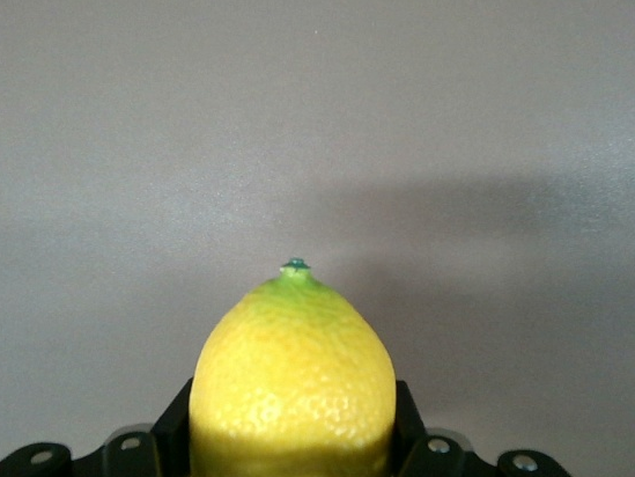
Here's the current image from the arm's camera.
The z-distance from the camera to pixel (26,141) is 24.4 centimetres.
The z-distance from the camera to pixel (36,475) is 9.8 centimetres.
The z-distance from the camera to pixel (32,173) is 24.5 centimetres.
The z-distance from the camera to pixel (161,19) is 23.3 centimetres.
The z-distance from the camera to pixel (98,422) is 25.4 centimetres.
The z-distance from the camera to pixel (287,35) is 22.9 centimetres.
